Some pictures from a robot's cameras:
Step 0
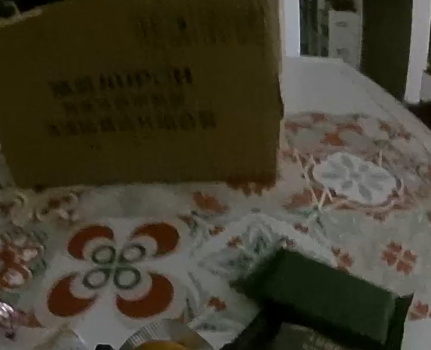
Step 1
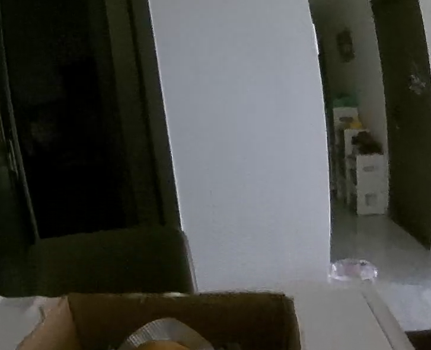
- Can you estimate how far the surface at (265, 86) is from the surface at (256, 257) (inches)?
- 26.2 in.
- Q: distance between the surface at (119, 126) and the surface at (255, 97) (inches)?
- 23.2 in.
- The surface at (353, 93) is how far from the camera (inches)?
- 152.9 in.
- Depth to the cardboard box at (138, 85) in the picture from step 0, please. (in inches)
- 9.6 in.
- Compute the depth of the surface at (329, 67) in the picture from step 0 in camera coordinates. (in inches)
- 23.4 in.
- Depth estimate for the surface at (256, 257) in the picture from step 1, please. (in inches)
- 56.5 in.
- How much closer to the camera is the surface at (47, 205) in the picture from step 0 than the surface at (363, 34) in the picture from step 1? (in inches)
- 120.2 in.
